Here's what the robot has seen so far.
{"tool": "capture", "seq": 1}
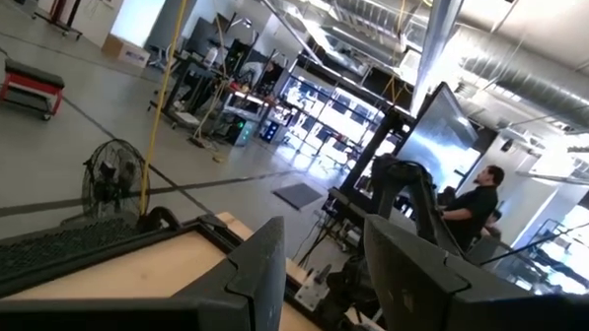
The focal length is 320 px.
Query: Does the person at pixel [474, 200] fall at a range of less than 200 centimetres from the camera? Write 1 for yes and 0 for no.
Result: 0
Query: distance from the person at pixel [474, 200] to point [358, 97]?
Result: 276 centimetres
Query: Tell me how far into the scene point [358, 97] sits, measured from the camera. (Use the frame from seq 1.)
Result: 528 centimetres
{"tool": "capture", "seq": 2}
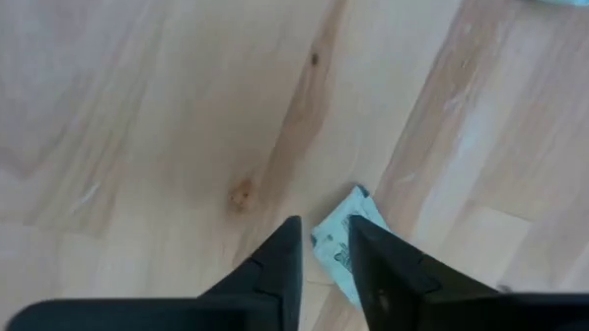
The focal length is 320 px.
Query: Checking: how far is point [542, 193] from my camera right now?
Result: 15 centimetres
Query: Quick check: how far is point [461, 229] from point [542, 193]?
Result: 5 centimetres
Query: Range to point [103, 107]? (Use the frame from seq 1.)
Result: 353 centimetres
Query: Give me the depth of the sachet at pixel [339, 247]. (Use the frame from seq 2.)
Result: 13 centimetres
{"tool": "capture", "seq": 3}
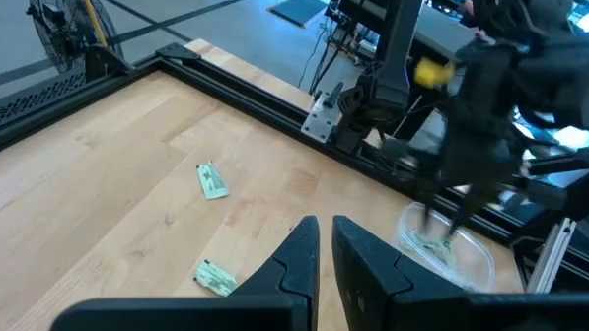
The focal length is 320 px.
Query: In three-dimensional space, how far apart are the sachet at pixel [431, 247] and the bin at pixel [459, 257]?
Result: 6 centimetres
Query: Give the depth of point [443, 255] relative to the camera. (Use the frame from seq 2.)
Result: 15 centimetres
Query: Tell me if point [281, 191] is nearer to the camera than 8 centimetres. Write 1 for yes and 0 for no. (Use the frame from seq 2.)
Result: 0
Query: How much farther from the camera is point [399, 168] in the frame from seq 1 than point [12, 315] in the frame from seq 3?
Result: 42 centimetres
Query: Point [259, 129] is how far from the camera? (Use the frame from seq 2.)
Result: 11 centimetres
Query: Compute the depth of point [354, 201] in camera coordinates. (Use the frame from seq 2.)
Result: 12 centimetres
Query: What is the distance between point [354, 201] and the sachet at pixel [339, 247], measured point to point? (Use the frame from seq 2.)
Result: 2 centimetres
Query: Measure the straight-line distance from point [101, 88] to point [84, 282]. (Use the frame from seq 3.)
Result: 29 centimetres
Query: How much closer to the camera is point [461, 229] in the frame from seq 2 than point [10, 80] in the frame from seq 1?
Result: 225 centimetres
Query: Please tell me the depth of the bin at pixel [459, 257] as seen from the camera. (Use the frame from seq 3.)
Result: 49 centimetres
